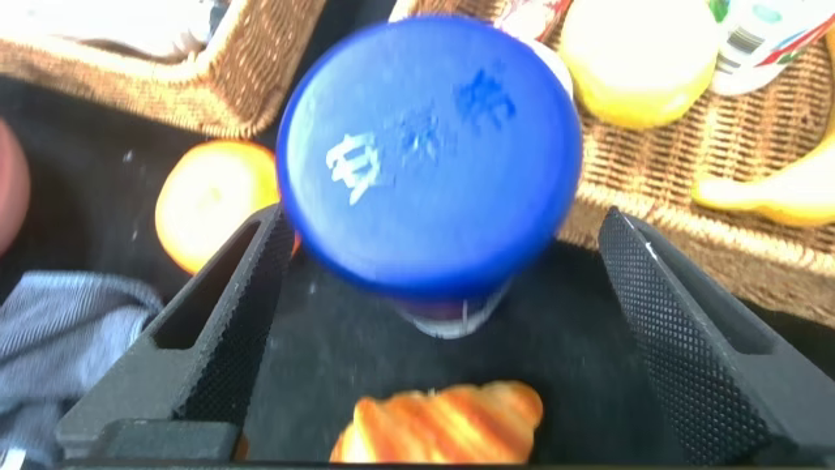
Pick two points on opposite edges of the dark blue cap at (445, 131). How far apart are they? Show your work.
Real size ≈ 6.3 cm
Edges: (348, 279), (508, 36)
Size in pixels = √((508 − 348)² + (279 − 36)²) = 291 px
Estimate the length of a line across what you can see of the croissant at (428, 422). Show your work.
Real size ≈ 9.1 cm
Edges: (350, 422), (540, 422)
Size in pixels = 540 − 350 = 190 px
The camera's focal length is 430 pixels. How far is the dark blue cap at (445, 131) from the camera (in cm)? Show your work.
Distance = focal length × real size / size in pixels = 430 × 6.3 / 291 = 9.3 cm
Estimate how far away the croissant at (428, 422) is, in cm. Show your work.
Distance = focal length × real size / size in pixels = 430 × 9.1 / 190 = 20.6 cm
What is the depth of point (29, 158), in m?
0.280
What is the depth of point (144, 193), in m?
0.266
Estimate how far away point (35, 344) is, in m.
0.205
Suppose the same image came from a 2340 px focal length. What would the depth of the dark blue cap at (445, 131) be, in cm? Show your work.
Distance = focal length × real size / size in pixels = 2340 × 6.3 / 291 = 50.7 cm
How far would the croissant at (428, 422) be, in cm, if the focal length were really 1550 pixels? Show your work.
Distance = focal length × real size / size in pixels = 1550 × 9.1 / 190 = 74.2 cm
